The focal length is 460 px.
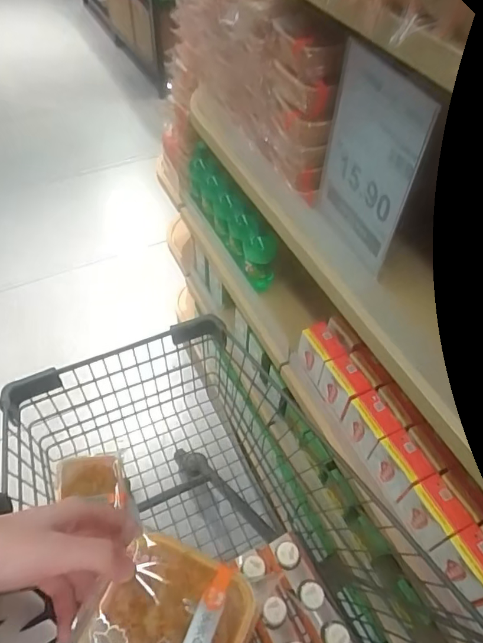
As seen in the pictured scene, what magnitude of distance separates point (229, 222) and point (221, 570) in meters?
0.713

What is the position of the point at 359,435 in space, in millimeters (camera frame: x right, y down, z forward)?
(168, 163, 661)

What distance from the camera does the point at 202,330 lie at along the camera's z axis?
2.624ft

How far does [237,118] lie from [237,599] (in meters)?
0.641

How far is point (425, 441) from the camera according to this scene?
1.985 feet

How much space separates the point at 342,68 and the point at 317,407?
480 mm

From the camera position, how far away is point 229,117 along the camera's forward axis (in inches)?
29.01

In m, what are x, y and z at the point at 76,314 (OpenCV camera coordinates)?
(-0.606, -0.025, 1.698)

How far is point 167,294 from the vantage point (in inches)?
68.86

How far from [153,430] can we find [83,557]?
0.654 m

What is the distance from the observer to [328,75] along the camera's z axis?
51.6 cm

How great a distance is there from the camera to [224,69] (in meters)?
0.709

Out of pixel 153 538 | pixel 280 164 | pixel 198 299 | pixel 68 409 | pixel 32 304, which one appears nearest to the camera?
pixel 153 538

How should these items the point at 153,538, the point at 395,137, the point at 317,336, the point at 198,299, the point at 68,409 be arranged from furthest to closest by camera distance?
the point at 198,299 → the point at 68,409 → the point at 317,336 → the point at 395,137 → the point at 153,538

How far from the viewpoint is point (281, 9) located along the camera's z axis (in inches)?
22.08

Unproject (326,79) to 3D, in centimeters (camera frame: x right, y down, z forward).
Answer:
(9.6, -27.2, 51.9)

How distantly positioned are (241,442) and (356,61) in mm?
701

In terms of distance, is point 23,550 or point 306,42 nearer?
point 23,550

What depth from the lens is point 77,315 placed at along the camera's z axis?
5.578 ft

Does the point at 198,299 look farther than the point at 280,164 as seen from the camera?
Yes

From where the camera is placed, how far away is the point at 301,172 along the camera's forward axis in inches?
22.81

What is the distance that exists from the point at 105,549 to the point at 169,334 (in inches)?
20.17

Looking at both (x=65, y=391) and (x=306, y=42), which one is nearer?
(x=306, y=42)
